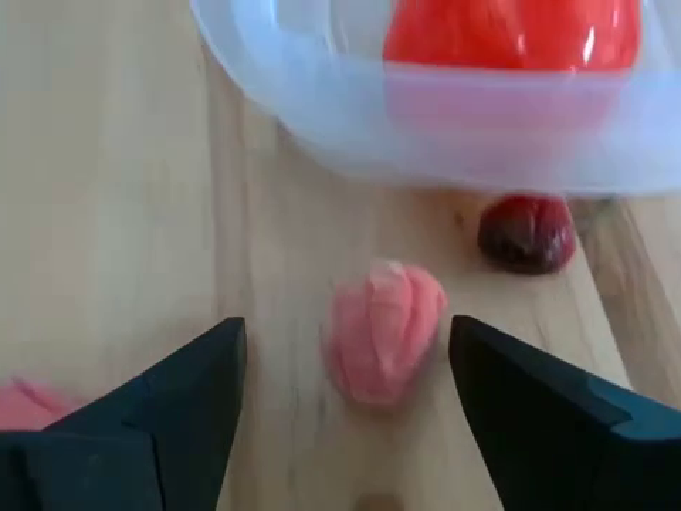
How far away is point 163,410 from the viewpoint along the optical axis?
0.062 metres

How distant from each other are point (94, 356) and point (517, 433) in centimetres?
9.9

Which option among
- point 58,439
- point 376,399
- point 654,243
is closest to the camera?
point 58,439

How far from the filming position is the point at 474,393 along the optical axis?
0.095 meters

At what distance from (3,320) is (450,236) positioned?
0.123m

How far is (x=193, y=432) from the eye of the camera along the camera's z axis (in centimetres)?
7.1

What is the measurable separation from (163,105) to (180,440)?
0.115 metres

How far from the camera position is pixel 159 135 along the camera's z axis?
0.462ft

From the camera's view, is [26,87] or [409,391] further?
[26,87]

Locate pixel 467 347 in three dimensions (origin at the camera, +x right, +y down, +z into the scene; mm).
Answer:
(26, 19, 97)

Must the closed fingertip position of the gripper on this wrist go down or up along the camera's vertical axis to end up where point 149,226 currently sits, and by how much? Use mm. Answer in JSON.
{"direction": "up", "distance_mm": 28}

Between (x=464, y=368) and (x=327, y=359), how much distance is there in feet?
0.109

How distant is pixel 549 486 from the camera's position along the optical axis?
0.236 ft

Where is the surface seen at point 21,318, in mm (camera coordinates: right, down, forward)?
(-85, 17, 117)

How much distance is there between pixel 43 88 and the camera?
148 mm

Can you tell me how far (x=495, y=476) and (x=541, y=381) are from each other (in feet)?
0.084

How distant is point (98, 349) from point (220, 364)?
0.051 m

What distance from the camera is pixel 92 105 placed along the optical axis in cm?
14.5

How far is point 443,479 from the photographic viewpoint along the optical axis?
105 mm

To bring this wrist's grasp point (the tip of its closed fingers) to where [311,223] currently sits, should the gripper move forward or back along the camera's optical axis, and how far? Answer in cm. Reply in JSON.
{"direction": "forward", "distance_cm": 2.0}

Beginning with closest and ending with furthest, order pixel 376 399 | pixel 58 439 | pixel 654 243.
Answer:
pixel 58 439 < pixel 376 399 < pixel 654 243

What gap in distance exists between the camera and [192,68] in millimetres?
152

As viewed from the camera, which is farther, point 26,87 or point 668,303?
point 26,87

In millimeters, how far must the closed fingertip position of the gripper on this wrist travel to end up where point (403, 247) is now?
31

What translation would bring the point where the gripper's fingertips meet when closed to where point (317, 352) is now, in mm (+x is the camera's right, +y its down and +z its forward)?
(-9, 5, 6)

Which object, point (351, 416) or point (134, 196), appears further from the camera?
point (134, 196)

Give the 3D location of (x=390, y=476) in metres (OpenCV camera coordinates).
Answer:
(0.011, 0.050, 0.105)
